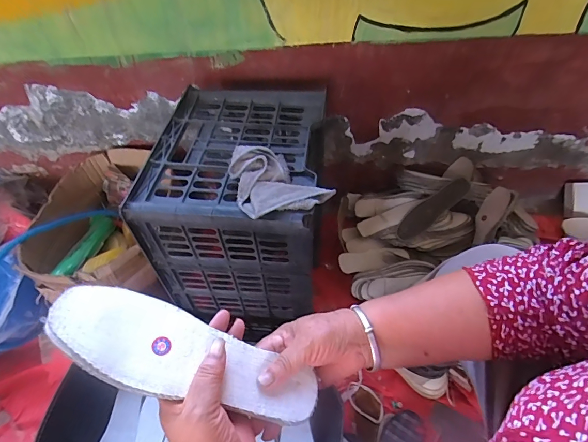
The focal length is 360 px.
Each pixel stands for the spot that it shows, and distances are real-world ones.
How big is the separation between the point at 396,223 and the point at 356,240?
4.69 inches

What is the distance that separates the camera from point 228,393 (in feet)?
1.01

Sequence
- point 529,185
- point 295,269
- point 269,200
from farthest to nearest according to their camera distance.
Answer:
point 529,185
point 295,269
point 269,200

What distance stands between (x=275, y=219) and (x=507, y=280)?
0.906 ft

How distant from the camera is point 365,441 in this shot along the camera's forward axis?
714 mm

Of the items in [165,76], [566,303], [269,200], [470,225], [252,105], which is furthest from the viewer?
[470,225]

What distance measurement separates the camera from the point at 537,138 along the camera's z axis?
36.20 inches

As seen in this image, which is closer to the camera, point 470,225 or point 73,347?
point 73,347

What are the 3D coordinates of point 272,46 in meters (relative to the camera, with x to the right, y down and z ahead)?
(-0.046, -0.367, 0.764)

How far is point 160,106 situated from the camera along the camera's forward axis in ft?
2.86

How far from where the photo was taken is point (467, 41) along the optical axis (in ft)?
2.39

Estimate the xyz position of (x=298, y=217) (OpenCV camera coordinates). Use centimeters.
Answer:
(0.7, -0.5, 49.0)

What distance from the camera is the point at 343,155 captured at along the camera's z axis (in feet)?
3.23

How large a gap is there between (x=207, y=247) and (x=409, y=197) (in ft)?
2.08

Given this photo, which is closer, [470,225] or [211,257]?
[211,257]

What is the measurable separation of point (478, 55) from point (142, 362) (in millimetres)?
800

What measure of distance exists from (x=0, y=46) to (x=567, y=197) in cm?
147.5

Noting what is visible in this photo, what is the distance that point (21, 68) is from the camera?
0.80 meters

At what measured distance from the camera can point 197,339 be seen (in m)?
0.32

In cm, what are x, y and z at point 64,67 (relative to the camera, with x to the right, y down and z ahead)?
(-50.7, -34.0, 80.1)

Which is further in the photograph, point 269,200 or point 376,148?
point 376,148

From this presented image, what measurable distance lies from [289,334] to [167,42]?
27.13 inches

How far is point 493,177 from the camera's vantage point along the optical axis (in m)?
1.04
